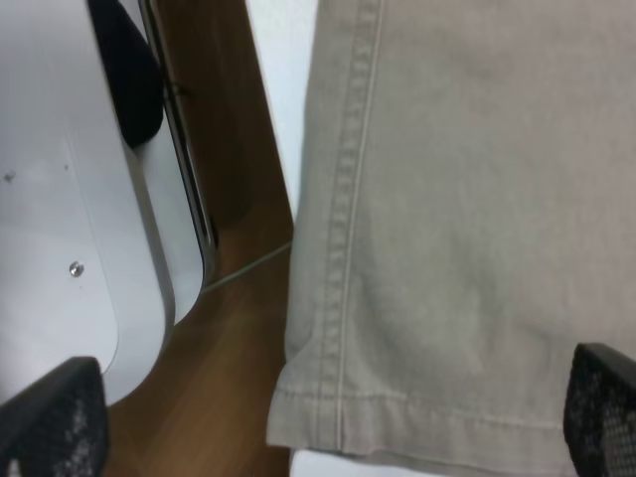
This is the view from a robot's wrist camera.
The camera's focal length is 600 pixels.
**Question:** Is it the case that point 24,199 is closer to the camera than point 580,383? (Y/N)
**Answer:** N

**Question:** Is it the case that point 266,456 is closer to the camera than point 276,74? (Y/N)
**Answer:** N

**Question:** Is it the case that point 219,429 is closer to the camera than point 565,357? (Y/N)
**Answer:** N

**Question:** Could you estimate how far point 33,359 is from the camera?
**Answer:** 376 mm from the camera.

